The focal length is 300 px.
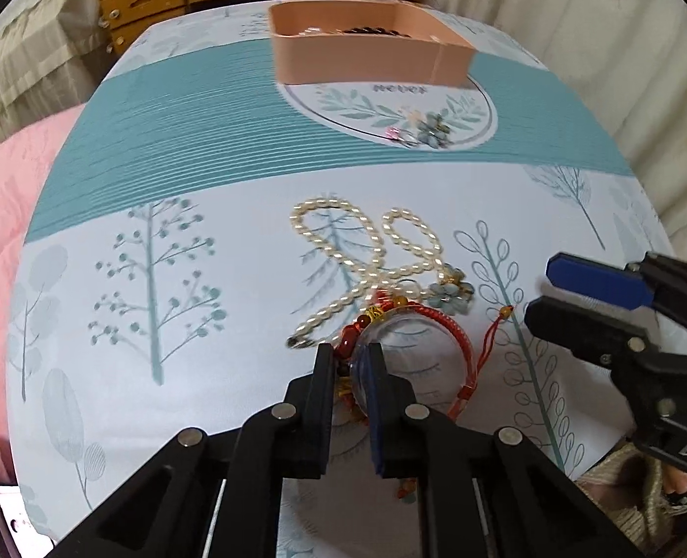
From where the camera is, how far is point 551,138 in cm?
23.1

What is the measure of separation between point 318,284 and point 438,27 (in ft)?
0.99

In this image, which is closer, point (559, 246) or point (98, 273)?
point (98, 273)

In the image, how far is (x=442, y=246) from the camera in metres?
0.16

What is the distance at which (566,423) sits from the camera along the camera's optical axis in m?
0.12

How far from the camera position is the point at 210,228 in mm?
151

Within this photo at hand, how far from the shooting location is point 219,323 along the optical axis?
132 millimetres

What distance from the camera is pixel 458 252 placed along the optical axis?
0.526ft

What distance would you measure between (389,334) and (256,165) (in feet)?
0.41

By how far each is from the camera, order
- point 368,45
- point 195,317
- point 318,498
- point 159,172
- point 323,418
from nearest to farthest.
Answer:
point 323,418, point 318,498, point 195,317, point 159,172, point 368,45

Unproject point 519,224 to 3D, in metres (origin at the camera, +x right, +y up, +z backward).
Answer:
(0.117, 0.036, -0.175)

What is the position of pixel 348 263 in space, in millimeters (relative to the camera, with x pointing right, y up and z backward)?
(2, 8, -150)

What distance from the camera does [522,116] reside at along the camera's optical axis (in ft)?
0.78

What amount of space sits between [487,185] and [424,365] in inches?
5.18

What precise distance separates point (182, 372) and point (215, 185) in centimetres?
10.6

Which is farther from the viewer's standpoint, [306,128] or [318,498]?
[306,128]

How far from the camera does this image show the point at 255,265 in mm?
145
